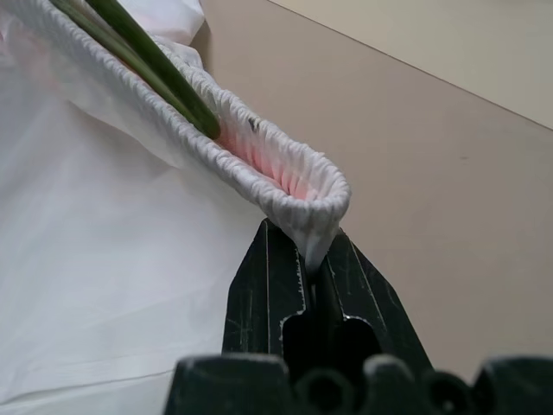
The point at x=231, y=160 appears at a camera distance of 8 centimeters.
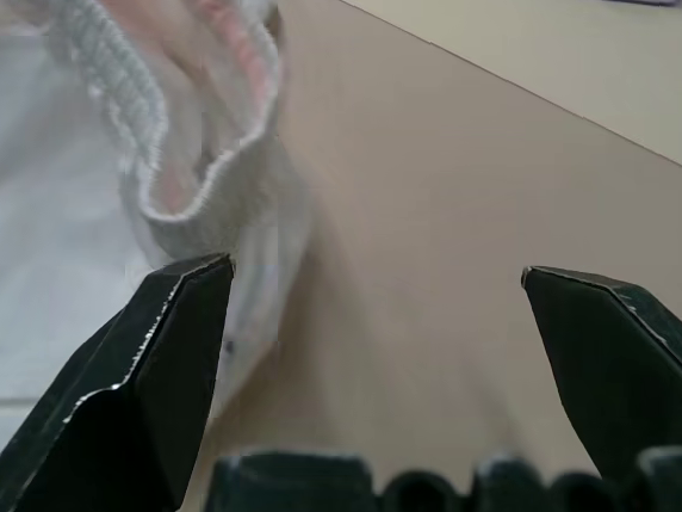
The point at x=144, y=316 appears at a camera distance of 7 centimeters.
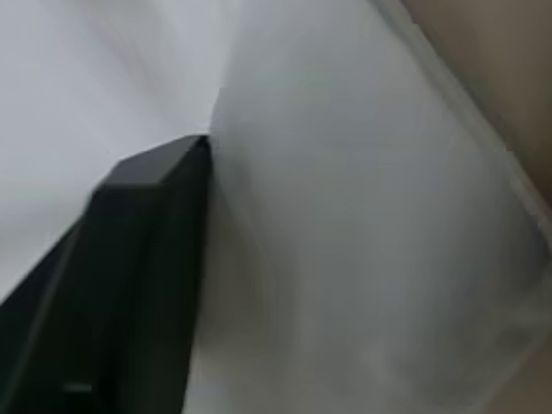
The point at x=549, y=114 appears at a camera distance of 9 centimeters.
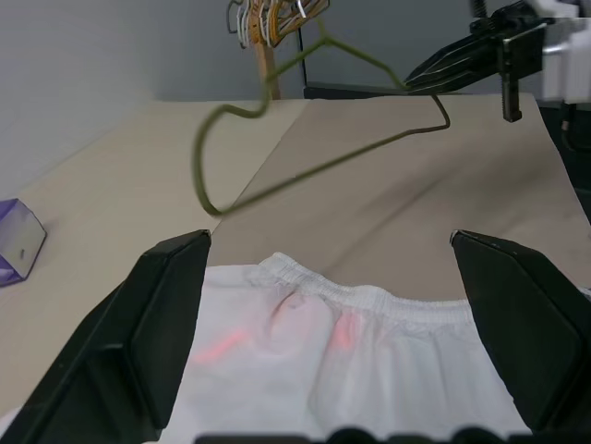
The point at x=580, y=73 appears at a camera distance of 23 centimeters.
